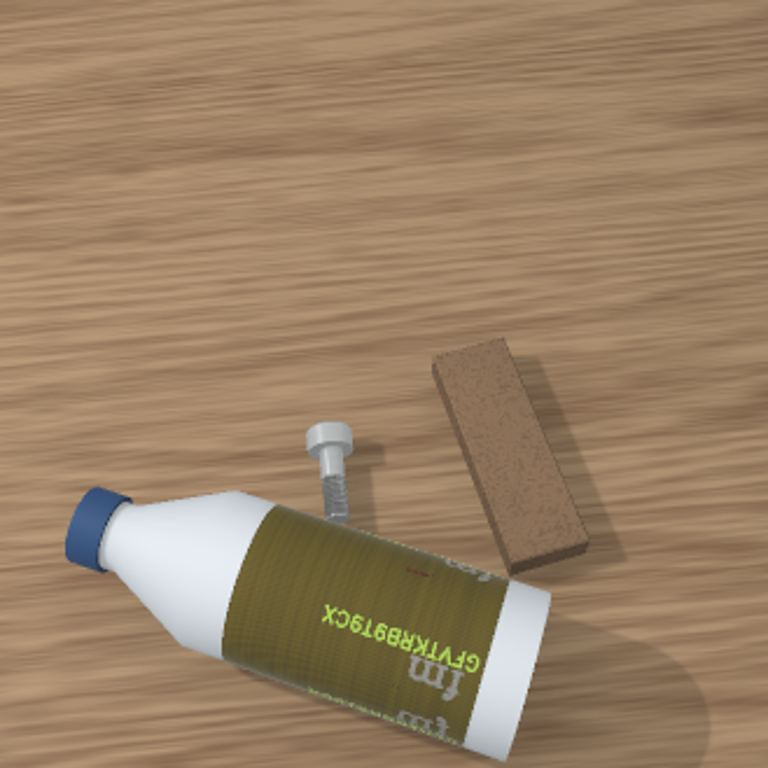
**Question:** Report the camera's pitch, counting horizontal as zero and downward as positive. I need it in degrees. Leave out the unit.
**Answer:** 62

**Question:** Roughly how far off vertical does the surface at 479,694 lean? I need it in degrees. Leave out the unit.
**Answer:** 53

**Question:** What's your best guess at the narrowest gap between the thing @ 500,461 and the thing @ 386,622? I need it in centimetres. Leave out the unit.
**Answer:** 1.5

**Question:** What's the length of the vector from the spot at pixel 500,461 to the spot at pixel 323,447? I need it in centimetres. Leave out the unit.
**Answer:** 7.2

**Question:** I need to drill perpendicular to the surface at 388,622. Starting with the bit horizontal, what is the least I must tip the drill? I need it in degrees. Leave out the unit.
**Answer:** 78

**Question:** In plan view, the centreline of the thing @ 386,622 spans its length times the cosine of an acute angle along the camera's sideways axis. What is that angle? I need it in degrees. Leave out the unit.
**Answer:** 18

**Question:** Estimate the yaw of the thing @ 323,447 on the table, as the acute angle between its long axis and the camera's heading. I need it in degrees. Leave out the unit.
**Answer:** 6

